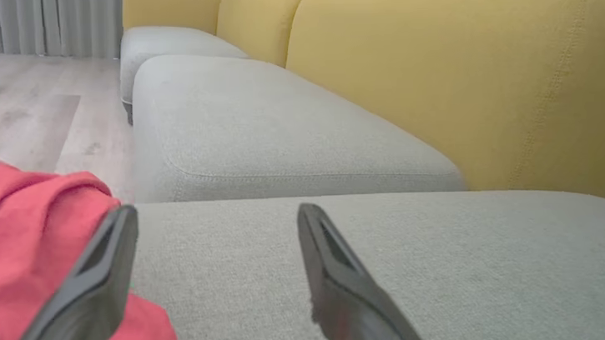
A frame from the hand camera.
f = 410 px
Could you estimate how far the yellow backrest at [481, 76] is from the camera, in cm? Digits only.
84.8
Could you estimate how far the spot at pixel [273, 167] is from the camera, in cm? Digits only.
64.8
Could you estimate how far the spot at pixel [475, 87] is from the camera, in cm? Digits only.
86.2
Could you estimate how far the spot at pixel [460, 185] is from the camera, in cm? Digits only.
80.9
